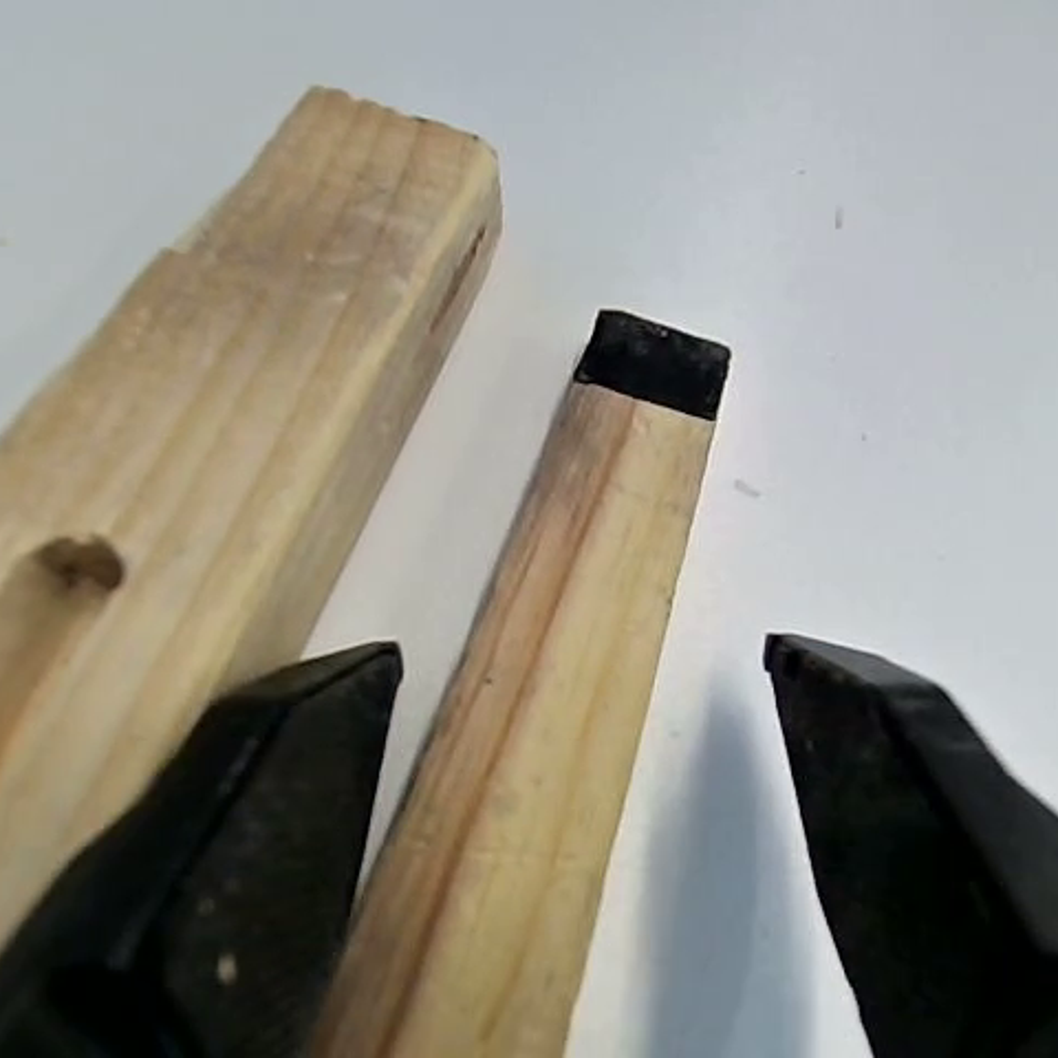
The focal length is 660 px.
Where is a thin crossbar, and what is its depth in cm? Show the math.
Location: (569, 640)
Edge pixels: (451, 678), (637, 742)
Apparent span = √((637 - 451)² + (742 - 678)²) = 197 px
Actual span ≈ 2.8 cm
Distance = focal length × actual span / apparent span = 660 × 2.8 / 197 = 9.4 cm
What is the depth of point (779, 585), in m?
0.120
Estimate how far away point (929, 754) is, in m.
0.064
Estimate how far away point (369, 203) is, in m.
0.110
